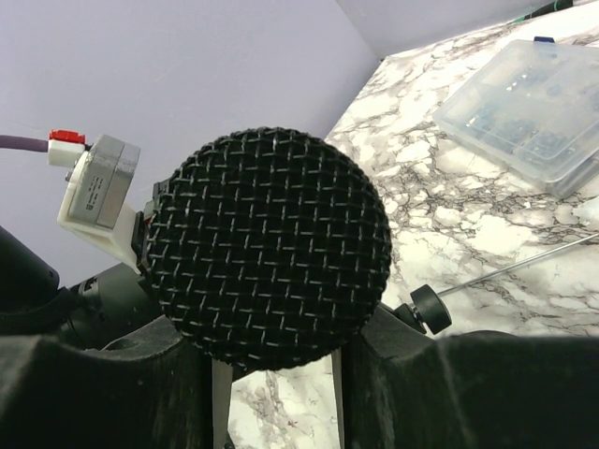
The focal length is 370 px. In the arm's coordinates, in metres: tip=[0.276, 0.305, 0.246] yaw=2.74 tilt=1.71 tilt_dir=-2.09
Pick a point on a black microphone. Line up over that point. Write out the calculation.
Black microphone: pixel (269, 236)
Spot straight below the gripper: (505, 443)
Error right in the picture ~ 0.039 m, after correcting for the viewing angle (in raw pixels, the point is left of the landing spot)
Error up in the picture ~ -0.045 m, after correcting for the viewing angle (in raw pixels, the point is above the landing spot)
Picture right, in the arm's axes = (cos(yaw), sin(yaw)) = (cos(2.74), sin(2.74)) = (-0.920, 0.391)
Picture up, in the arm's axes = (-sin(yaw), cos(yaw)) = (-0.391, -0.920)
Move = error right * picture right + error up * picture up = 0.039 * (-0.920, 0.391) + (-0.045) * (-0.391, -0.920) = (-0.018, 0.057) m
Target = tip + move = (0.276, 0.305) + (-0.018, 0.057) = (0.258, 0.362) m
Distance to move = sqrt((-0.018)**2 + 0.057**2) = 0.060 m
Lined up already (within 0.02 m)? 0.060 >= 0.02, so no
